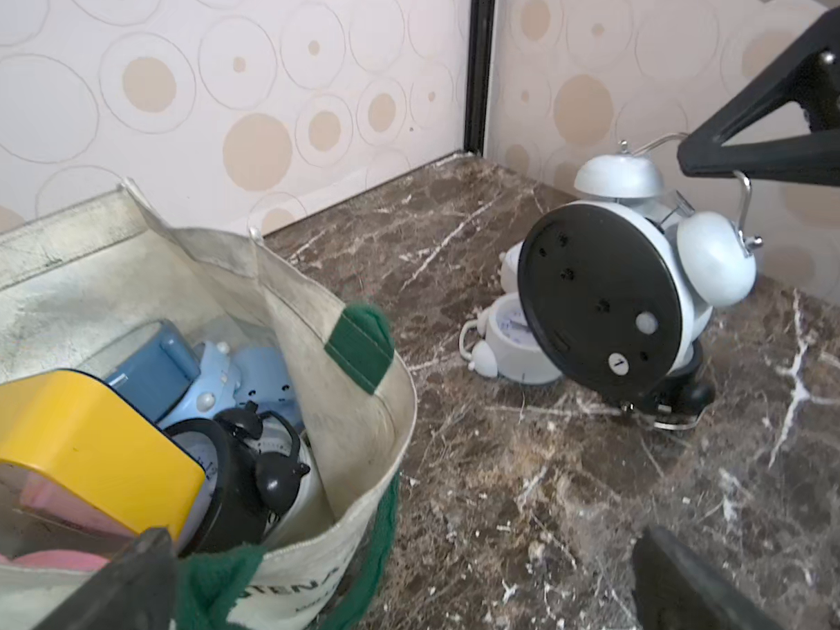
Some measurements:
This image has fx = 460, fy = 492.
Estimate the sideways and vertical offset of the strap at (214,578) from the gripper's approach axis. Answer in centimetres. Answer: 6 left / 6 down
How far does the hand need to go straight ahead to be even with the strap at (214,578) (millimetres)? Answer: 37
